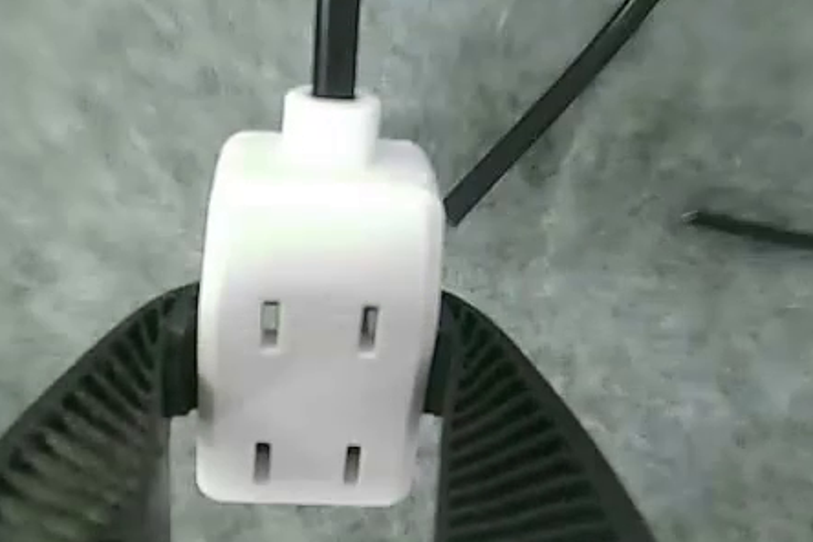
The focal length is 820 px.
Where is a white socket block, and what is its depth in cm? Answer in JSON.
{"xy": [315, 238], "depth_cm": 11.0}
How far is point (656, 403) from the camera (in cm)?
17.6
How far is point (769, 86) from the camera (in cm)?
17.0
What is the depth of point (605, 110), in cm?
17.3
